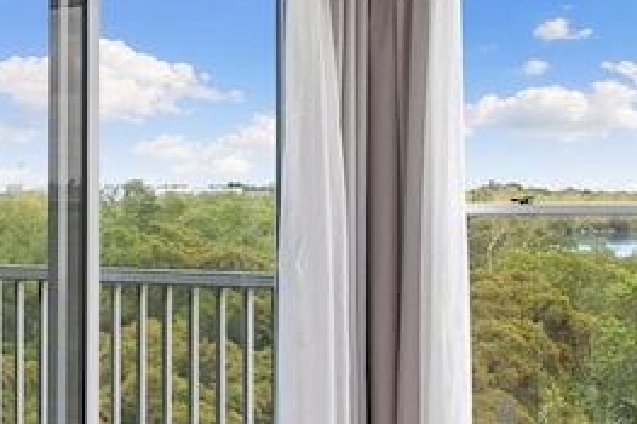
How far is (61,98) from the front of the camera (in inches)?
151

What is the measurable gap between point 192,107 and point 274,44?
0.46m

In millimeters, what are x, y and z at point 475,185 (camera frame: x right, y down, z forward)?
(532, -90, 4643)

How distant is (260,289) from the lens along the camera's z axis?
445 centimetres

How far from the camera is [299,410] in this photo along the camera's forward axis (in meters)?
4.36

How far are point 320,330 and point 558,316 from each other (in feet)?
2.56

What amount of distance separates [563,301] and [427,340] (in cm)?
46

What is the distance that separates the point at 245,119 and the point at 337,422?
3.30ft

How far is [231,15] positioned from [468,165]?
949 millimetres

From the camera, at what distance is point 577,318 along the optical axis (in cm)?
441

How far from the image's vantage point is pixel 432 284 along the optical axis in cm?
444

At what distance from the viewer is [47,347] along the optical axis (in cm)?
379

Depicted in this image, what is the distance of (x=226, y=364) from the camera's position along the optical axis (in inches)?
172

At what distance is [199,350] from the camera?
14.0 feet

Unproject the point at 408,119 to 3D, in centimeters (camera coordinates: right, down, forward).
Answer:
(30, -31, 457)

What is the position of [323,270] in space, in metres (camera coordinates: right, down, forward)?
(0.02, 0.18, 4.36)

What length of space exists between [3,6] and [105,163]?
54 cm

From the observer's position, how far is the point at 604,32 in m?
4.37
